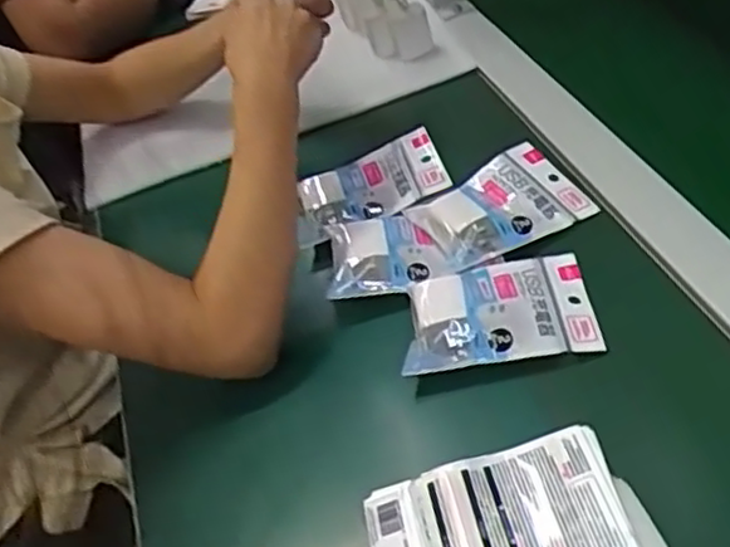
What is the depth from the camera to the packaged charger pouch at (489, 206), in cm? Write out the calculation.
Edge pixels: (403, 214), (599, 209)
True size across the view ≈ 15.8 cm
Size in pixels = √((599 − 403)² + (214 − 209)²) = 196 px
Focal length ≈ 830 px
Depth = focal length × true size / size in pixels = 830 × 15.8 / 196 = 66.9 cm
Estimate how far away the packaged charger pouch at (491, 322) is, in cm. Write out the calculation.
Edge pixels: (402, 365), (604, 340)
True size across the view ≈ 14.7 cm
Size in pixels = √((604 − 402)² + (365 − 340)²) = 204 px
Depth = focal length × true size / size in pixels = 830 × 14.7 / 204 = 59.8 cm
